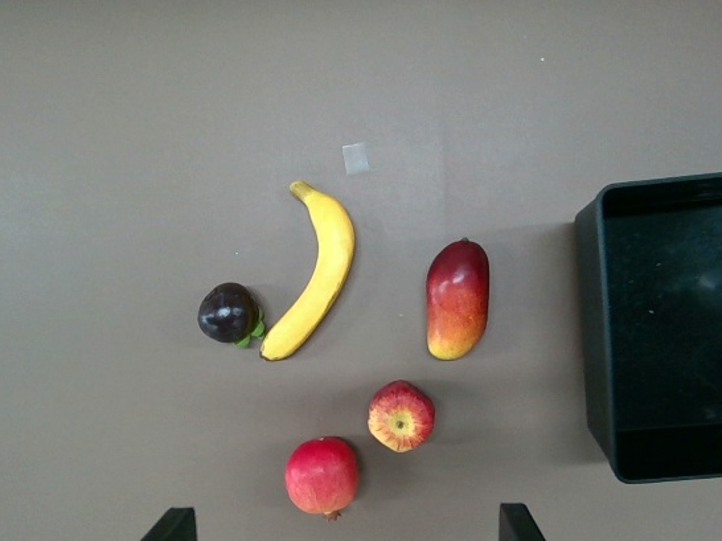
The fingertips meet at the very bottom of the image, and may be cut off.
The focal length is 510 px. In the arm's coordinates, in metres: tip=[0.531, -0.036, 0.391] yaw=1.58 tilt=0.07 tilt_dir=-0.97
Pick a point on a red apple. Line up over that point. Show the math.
Red apple: pixel (401, 413)
Going straight down, the gripper lands at: (394, 334)
Gap right in the picture ≈ 0.007 m
Gap up in the picture ≈ -0.071 m
Picture right, in the arm's axes = (cos(yaw), sin(yaw)) = (cos(1.58), sin(1.58)) = (-0.009, 1.000)
Picture up, in the arm's axes = (-sin(yaw), cos(yaw)) = (-1.000, -0.009)
Move = gap right × picture right + gap up × picture up = 0.007 × (-0.009, 1.000) + (-0.071) × (-1.000, -0.009) = (0.071, 0.008) m
New position = tip + move = (0.531, -0.036) + (0.071, 0.008) = (0.602, -0.028) m
Distance to move = √(0.071² + 0.008²) = 0.071 m
Already lined up (within 0.02 m)? 0.071 ≥ 0.02, so no
